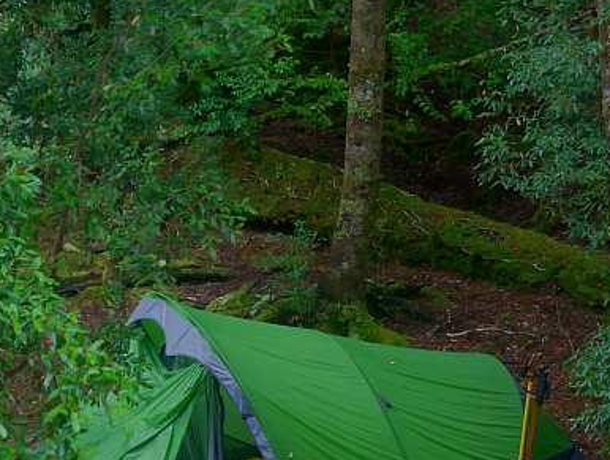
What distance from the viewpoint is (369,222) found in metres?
11.1

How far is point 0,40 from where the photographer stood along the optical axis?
5.37m

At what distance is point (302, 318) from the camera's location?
1128 centimetres

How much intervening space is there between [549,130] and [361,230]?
4410mm

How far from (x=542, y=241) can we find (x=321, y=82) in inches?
122

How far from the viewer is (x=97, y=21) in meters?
5.77

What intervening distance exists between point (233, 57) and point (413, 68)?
7.87 meters

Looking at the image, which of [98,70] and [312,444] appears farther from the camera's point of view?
[312,444]

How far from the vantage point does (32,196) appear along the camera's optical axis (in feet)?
11.5

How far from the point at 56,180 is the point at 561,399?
696 cm

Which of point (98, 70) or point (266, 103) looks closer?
point (98, 70)

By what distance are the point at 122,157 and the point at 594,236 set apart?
308 cm

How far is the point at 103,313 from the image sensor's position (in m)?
11.5

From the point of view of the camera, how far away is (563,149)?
650 cm

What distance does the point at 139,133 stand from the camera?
5026 mm

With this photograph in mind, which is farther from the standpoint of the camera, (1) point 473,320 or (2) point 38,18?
(1) point 473,320

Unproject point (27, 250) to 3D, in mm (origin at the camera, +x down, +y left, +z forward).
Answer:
(61, 822, 3444)

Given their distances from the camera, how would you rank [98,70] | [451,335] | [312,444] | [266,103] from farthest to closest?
1. [266,103]
2. [451,335]
3. [312,444]
4. [98,70]

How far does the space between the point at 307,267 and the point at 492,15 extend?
3.37m

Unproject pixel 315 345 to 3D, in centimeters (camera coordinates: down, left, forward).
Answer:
(90, -8, 883)

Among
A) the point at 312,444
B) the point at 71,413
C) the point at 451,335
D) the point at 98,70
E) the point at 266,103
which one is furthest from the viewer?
the point at 266,103

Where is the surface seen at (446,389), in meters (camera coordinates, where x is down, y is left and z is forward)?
(1.28, -1.14, 9.04)

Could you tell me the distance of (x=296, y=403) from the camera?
8315 mm
